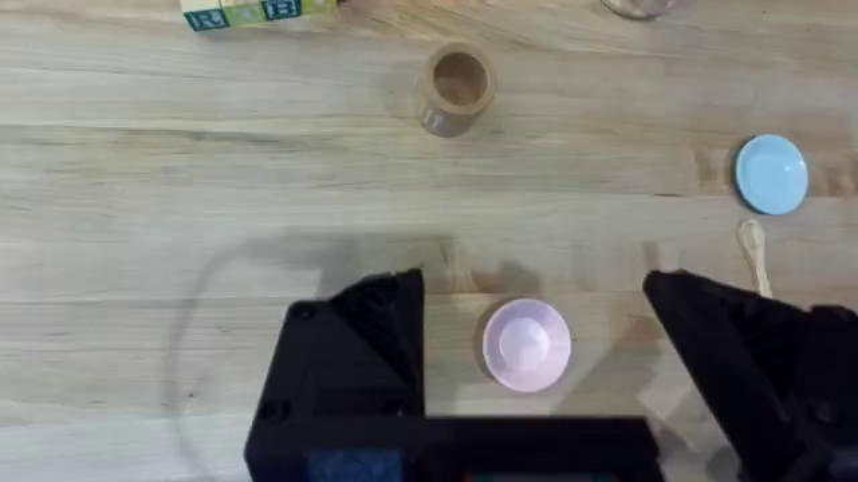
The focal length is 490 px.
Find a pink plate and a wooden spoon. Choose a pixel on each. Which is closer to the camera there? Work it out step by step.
Pink plate: pixel (527, 344), depth ≈ 42.8 cm
Wooden spoon: pixel (755, 252), depth ≈ 47.5 cm
Comparison: 42.8 < 47.5
Answer: pink plate
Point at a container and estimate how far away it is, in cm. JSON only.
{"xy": [457, 82], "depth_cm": 41.7}
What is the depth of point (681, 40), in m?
0.485
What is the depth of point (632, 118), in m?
0.468
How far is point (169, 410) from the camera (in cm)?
38.1
